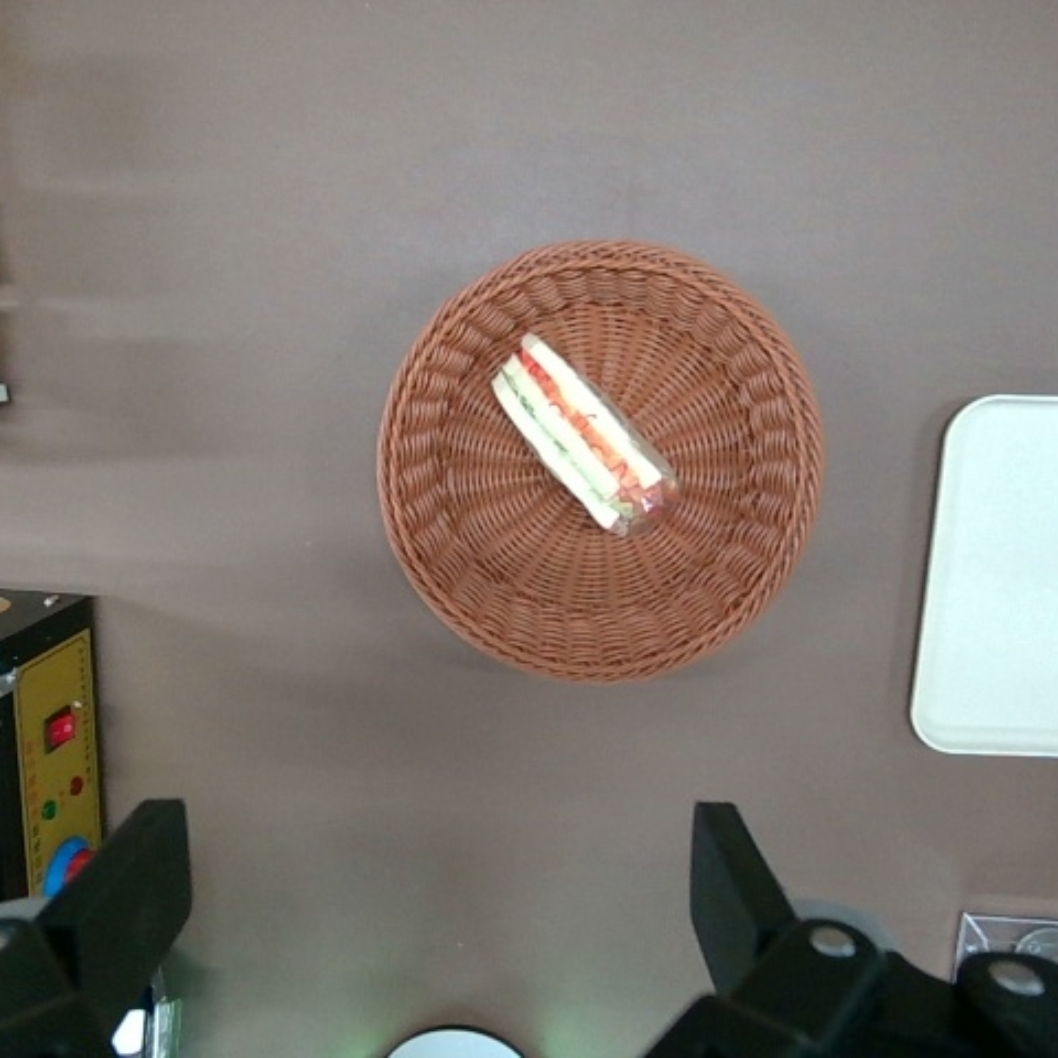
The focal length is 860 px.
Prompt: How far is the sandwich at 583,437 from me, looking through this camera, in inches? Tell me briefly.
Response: 20.3 inches from the camera.

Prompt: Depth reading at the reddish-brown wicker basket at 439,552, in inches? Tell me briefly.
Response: About 23.8 inches from the camera.

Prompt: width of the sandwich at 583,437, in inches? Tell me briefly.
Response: roughly 2.1 inches

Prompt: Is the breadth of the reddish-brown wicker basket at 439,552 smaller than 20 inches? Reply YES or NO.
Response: YES

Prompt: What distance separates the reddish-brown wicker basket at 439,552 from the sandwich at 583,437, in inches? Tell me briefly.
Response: They're about 5.8 inches apart.

